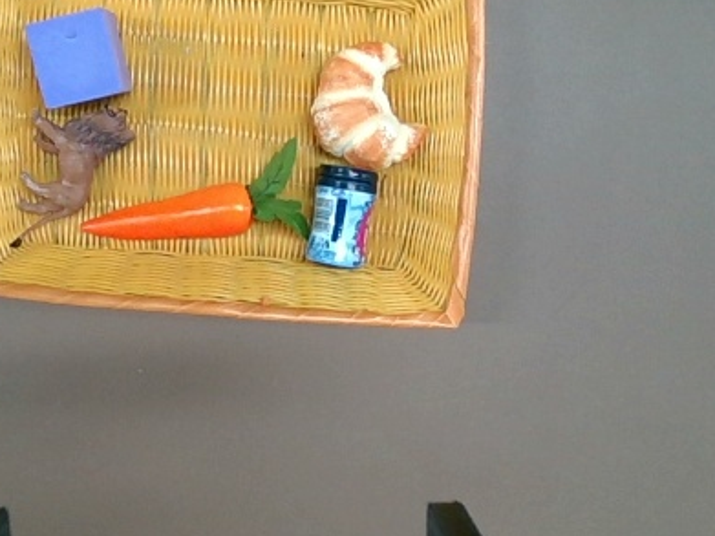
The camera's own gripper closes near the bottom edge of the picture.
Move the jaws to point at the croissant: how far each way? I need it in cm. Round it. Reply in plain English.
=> The lateral and vertical move bringing the gripper in line with the croissant is 9 cm right and 11 cm up.
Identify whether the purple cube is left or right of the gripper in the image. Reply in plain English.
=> With respect to the fingers, the purple cube is located on the left.
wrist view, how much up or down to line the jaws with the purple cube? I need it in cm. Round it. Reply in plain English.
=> Seen from the wrist camera, the purple cube sits off the gripper axis vertically, at 17 cm up.
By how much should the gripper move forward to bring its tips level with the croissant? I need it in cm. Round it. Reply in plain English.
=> Counting only the direction the gripper points, the croissant is ahead of the jaw tips by 40 cm.
